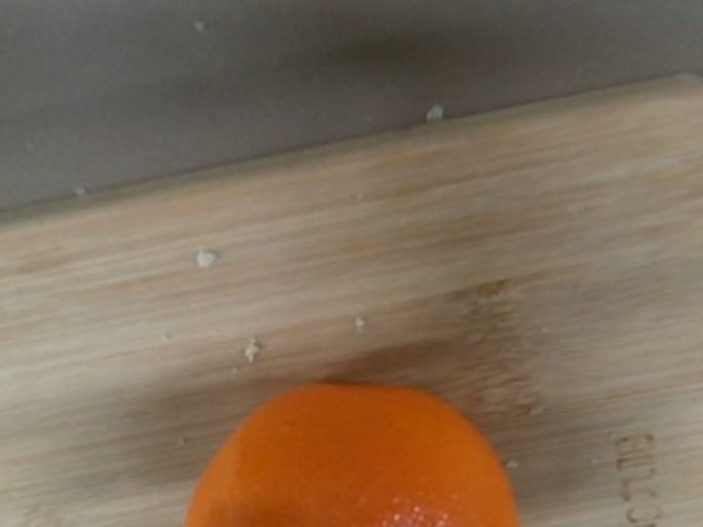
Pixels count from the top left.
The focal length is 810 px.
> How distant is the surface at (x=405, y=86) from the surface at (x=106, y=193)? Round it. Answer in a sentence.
It's about 7cm.
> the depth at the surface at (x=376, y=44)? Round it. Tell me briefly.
17cm or so.
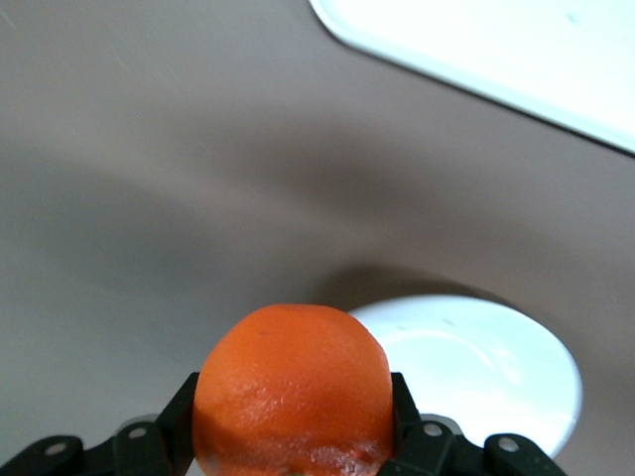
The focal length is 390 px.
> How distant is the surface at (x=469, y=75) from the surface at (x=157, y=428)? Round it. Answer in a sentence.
It's about 22cm.
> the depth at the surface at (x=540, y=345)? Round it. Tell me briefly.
25cm or so.
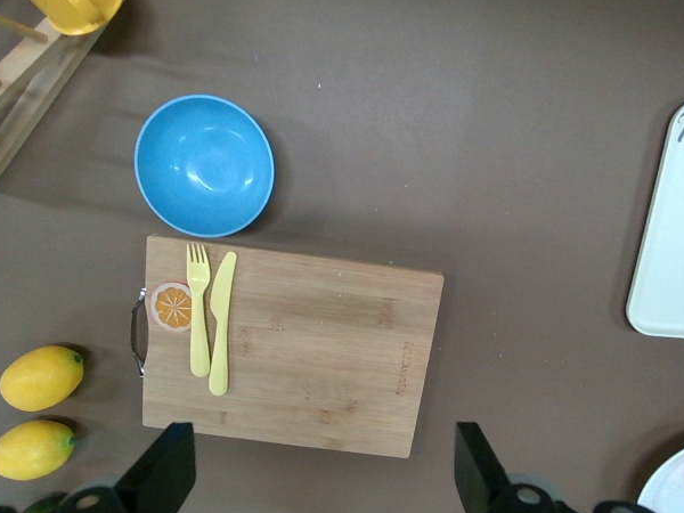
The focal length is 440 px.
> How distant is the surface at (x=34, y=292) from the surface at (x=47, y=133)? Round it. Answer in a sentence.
It's about 18cm.
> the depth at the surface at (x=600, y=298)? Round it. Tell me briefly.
50cm or so.
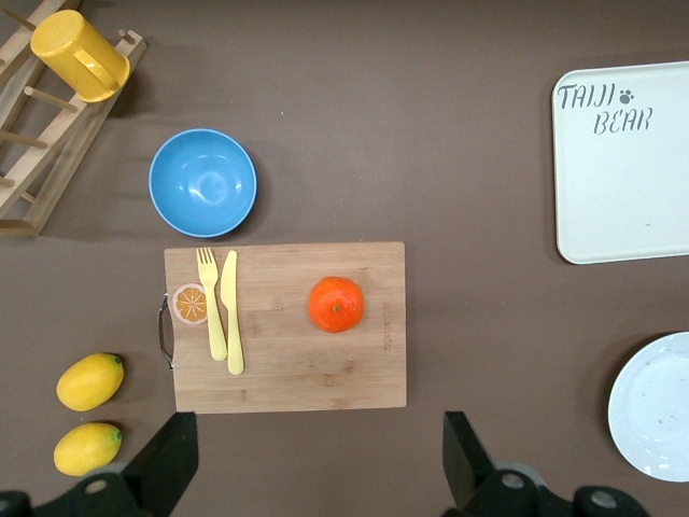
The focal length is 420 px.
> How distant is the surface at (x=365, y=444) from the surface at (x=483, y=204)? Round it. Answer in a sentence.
It's about 39cm.
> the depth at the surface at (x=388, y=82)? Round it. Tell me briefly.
57cm or so.
